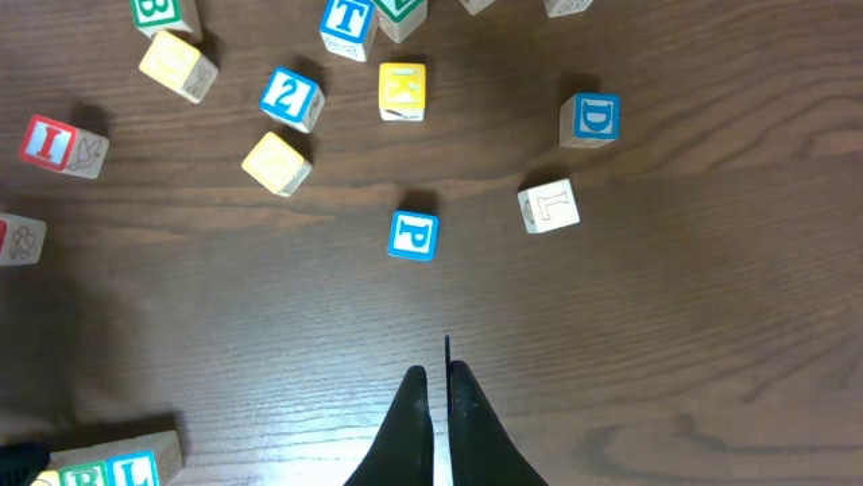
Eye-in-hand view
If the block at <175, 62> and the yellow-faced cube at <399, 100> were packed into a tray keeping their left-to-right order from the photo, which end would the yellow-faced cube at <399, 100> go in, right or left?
Right

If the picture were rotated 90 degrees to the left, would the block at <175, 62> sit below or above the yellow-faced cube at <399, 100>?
Below

